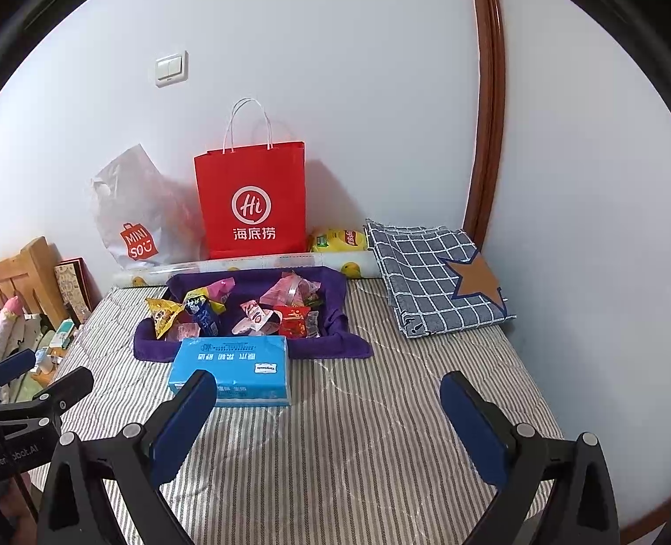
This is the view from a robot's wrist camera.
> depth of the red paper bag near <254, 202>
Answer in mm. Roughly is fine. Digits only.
530
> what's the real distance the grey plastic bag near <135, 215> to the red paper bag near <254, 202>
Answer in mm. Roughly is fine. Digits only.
269
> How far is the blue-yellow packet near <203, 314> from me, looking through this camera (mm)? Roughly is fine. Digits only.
392
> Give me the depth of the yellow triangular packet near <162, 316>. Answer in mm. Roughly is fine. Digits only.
377
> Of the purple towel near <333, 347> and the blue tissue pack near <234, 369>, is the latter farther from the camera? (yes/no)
No.
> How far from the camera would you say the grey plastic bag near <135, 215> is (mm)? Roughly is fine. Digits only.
455
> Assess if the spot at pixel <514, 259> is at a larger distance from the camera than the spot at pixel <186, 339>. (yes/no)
Yes.
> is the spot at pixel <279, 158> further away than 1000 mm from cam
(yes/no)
No.
